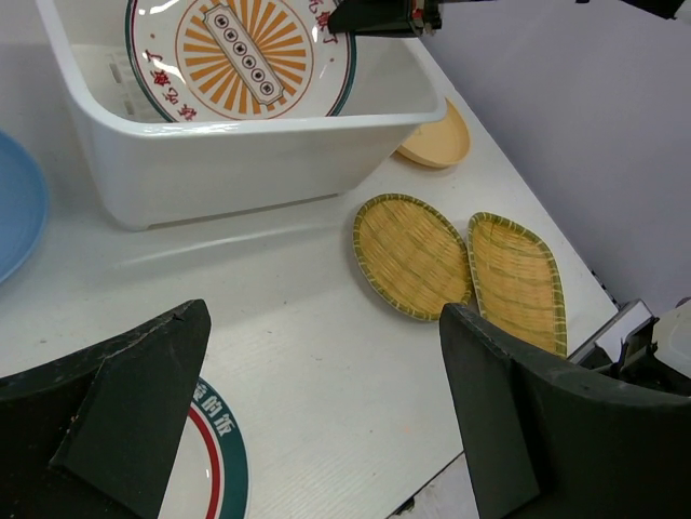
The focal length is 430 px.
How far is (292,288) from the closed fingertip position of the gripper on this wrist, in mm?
302

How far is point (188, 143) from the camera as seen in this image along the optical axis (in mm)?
278

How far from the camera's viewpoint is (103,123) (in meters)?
0.25

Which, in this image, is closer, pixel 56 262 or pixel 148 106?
pixel 56 262

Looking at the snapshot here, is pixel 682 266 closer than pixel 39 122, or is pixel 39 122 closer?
pixel 39 122

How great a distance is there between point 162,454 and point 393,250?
43.6 cm

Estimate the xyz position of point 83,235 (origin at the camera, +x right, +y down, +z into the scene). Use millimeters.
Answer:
(-229, -26, 379)

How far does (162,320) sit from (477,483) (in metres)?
0.10

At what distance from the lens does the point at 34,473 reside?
68mm

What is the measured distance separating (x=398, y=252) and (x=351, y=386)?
0.602 ft

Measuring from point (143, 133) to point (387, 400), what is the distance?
33.2 cm

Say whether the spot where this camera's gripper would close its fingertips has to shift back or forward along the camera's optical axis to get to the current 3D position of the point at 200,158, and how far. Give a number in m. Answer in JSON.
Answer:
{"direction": "forward", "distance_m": 0.153}

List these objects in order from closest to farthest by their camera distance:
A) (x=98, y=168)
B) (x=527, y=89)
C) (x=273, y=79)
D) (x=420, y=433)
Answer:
(x=98, y=168)
(x=273, y=79)
(x=420, y=433)
(x=527, y=89)

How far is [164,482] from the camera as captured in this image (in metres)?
0.12

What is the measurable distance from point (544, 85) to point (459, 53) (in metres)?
0.20

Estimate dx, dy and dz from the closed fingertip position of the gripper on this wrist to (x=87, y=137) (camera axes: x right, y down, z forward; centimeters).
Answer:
(-17.0, -10.5, 14.5)

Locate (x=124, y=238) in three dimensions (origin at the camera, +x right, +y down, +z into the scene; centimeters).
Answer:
(-19.9, -2.4, 39.4)

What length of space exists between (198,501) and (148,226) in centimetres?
24.7

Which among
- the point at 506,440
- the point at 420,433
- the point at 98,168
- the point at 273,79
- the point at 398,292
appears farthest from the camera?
the point at 398,292

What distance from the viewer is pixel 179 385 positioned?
4.92 inches

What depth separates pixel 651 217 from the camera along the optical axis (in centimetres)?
68.4

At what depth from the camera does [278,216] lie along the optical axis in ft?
1.58

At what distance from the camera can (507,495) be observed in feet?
0.30

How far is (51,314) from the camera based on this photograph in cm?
34.0

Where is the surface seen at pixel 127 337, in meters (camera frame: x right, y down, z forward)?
(-0.053, 0.019, 0.106)

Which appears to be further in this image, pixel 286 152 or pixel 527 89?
pixel 527 89

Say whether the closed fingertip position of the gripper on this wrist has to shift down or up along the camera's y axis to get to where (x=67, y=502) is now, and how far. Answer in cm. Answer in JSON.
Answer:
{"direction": "down", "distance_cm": 2.8}
